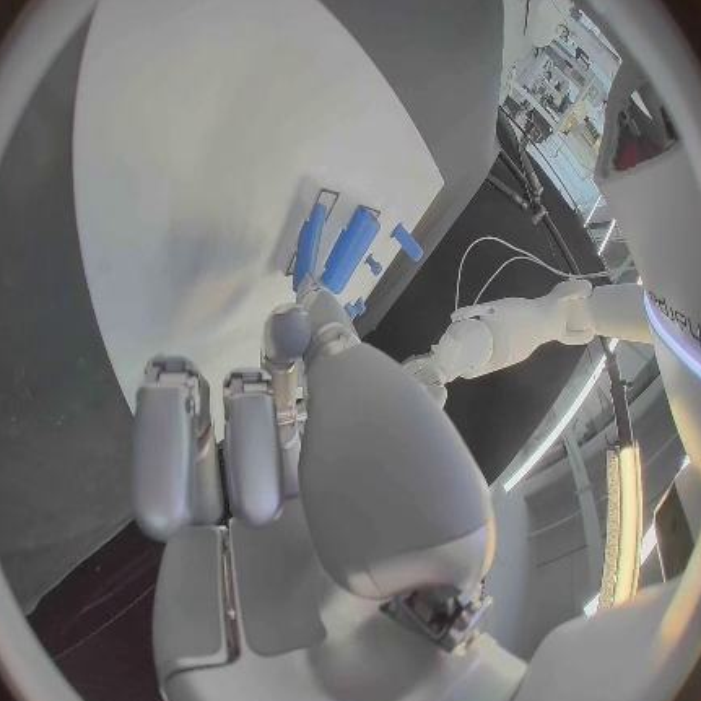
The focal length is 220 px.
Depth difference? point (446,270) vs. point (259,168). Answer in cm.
About 60.2 cm

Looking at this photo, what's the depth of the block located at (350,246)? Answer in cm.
About 15.8 cm

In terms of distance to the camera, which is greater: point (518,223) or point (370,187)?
Point (518,223)

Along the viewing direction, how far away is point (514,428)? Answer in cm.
About 92.3 cm

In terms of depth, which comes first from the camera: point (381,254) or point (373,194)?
Point (373,194)

